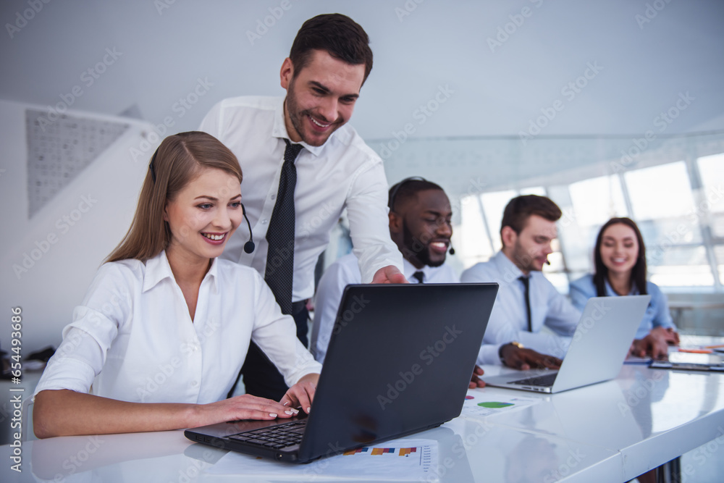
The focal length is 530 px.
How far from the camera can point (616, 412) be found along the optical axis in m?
1.23

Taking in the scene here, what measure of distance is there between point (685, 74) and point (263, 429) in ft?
17.5

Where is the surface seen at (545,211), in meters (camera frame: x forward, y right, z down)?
(2.90, 1.00, -0.16)

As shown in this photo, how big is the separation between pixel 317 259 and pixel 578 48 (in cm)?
334

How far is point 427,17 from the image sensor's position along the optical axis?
12.6 ft

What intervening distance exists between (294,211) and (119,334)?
686 mm

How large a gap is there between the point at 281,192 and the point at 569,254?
4.68 metres

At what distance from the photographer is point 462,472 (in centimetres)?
81

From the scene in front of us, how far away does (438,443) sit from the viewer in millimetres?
967

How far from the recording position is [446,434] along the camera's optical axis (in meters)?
1.03

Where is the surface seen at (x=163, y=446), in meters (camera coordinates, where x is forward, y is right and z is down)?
(0.94, -0.35, 0.36)

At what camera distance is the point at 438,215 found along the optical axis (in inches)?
104

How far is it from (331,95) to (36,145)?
333cm

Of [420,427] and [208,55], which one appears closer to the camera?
[420,427]

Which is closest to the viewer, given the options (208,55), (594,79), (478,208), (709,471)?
(709,471)

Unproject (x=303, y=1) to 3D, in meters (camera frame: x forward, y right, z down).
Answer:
(3.54, -0.39, -1.60)

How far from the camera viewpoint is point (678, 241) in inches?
212

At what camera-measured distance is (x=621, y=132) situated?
5527 millimetres

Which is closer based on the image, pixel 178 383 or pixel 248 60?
pixel 178 383

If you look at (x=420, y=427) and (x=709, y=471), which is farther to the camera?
(x=709, y=471)

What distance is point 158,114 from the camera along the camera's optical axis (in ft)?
14.4

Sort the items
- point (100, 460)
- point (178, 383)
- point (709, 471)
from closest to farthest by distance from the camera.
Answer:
point (100, 460) → point (178, 383) → point (709, 471)

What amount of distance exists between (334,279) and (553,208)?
1309 mm
